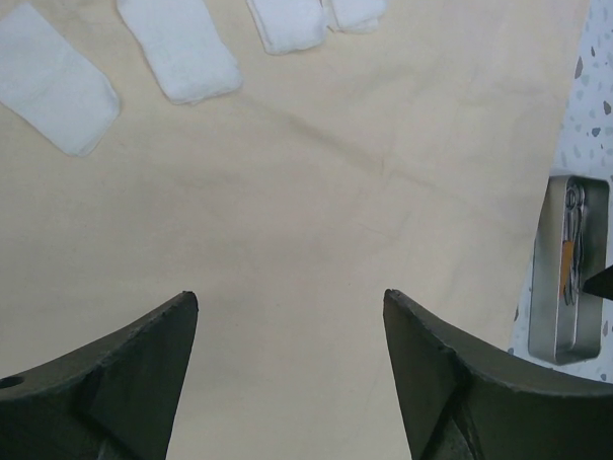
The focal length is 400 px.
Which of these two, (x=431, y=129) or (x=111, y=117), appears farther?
(x=431, y=129)

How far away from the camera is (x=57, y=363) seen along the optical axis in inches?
3.33

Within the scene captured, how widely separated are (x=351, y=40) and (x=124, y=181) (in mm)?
194

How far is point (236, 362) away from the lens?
26.9cm

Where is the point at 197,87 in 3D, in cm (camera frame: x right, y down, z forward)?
(-6.8, -8.8, 24.5)

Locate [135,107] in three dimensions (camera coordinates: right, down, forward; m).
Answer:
(-0.101, -0.072, 0.233)

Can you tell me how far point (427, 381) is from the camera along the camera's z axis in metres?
0.098

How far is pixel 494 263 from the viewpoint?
0.385 metres

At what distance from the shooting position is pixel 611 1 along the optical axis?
468 mm

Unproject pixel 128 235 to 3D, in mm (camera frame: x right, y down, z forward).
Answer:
(-105, 3, 234)

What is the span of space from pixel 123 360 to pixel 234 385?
197 mm

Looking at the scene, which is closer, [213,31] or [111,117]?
[111,117]

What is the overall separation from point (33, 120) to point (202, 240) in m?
0.111

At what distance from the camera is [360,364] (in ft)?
1.036

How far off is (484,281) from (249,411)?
249 mm

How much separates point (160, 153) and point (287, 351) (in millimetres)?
160

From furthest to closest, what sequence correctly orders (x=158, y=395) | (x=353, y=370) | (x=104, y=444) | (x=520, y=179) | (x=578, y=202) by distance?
(x=578, y=202) → (x=520, y=179) → (x=353, y=370) → (x=158, y=395) → (x=104, y=444)

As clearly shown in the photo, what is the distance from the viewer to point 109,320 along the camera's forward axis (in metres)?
0.232

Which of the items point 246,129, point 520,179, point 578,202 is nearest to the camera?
point 246,129

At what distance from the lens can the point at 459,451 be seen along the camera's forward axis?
0.257 ft

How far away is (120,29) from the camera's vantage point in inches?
8.92

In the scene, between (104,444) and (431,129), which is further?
(431,129)

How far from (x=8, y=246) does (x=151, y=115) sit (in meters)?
0.105
